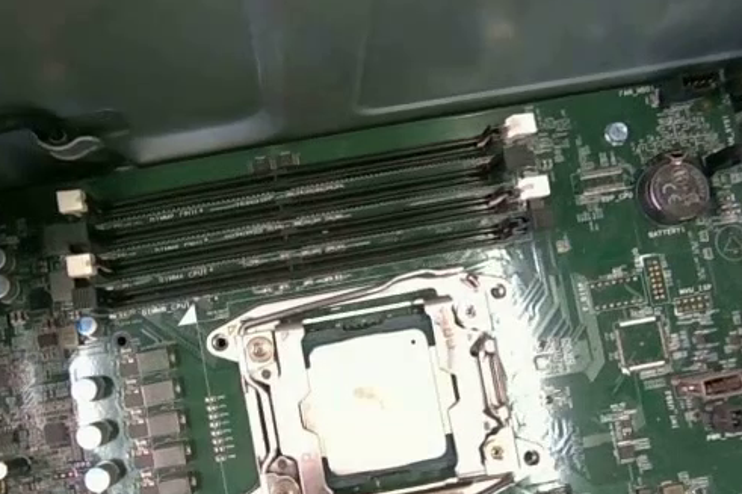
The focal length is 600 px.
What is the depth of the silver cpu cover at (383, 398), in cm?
19.4
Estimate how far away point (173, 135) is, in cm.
19.4
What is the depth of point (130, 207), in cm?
19.7
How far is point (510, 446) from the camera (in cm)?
19.2
